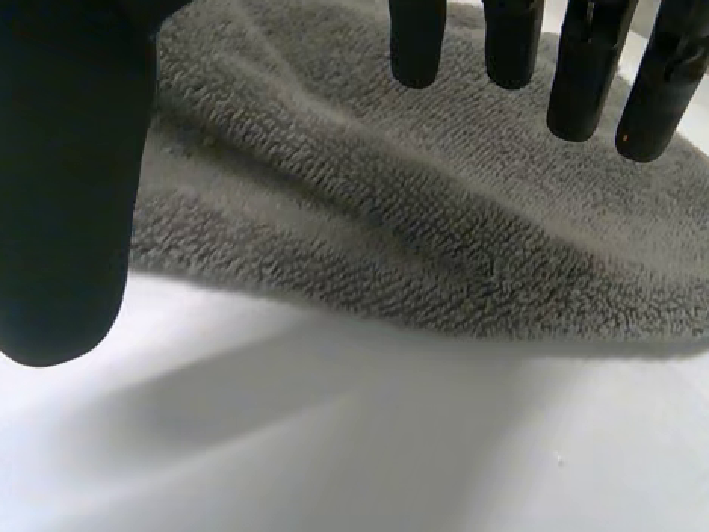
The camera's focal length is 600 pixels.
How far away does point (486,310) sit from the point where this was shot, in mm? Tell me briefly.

From the viewpoint of this photo, point (486,310) is 193 mm away.

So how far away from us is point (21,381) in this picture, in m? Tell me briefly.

The depth of point (21,381) is 0.150 m.

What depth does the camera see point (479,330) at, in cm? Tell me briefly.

Point (479,330) has a depth from the camera of 19.2 cm.

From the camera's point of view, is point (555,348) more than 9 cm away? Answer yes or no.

Yes

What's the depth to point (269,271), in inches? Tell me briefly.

The distance from the camera to point (269,271) is 7.2 in.

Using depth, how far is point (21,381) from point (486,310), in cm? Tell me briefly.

Going straight from point (21,381) to point (486,310) covers 13.3 cm.

